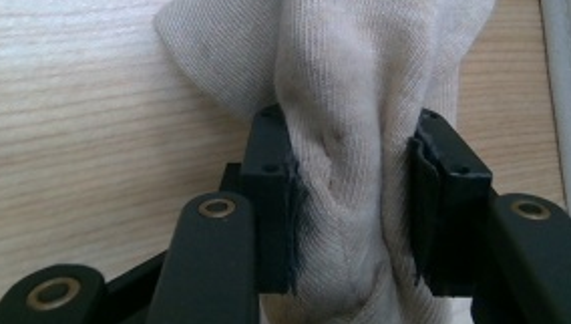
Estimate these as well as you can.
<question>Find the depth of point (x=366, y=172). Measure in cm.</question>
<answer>Close to 8.1 centimeters.</answer>
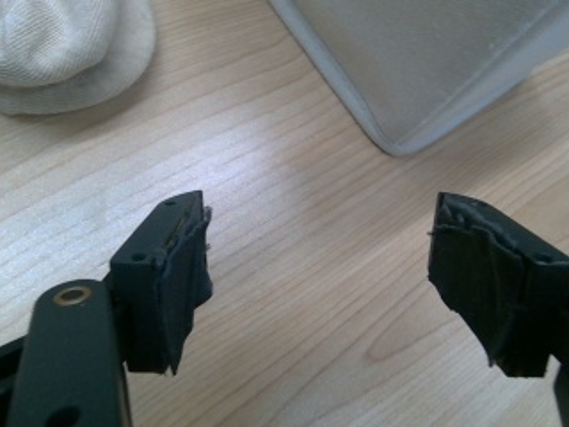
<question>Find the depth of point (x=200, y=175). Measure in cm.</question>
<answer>Close to 14.4 centimeters.</answer>
